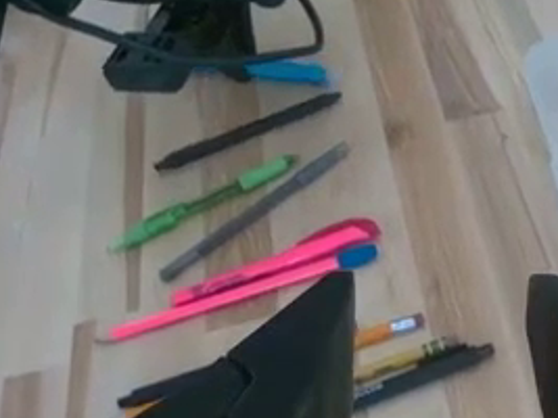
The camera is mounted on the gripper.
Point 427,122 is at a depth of 47cm.
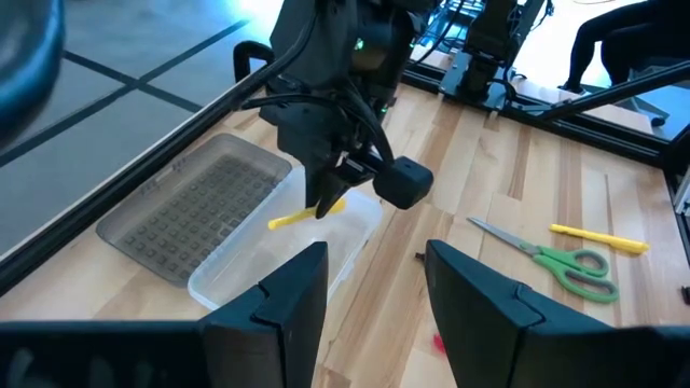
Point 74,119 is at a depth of 180cm.
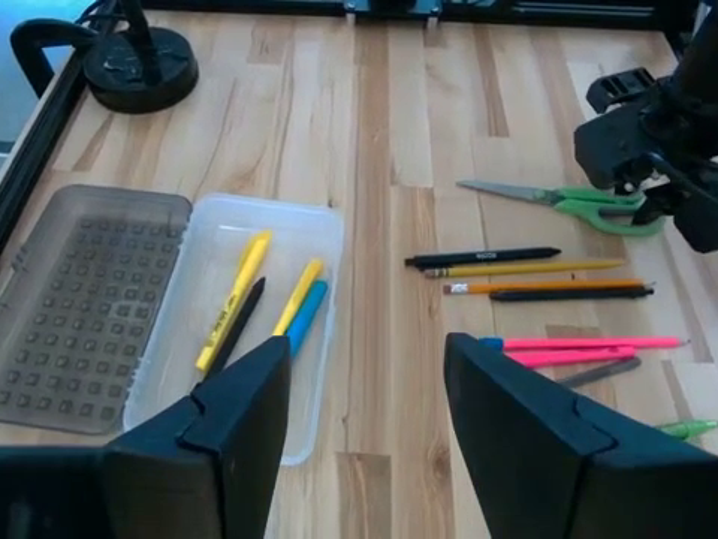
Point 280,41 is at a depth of 62cm.
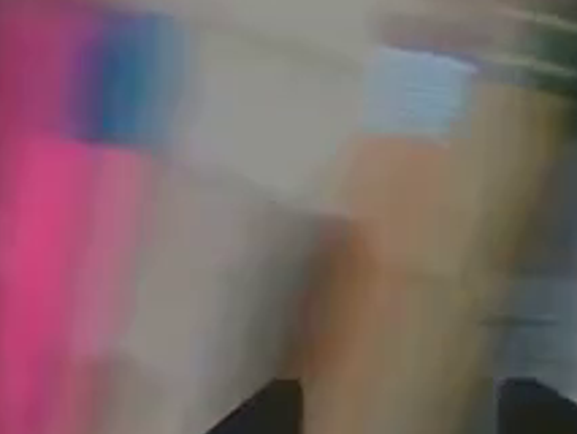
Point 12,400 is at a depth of 19cm.
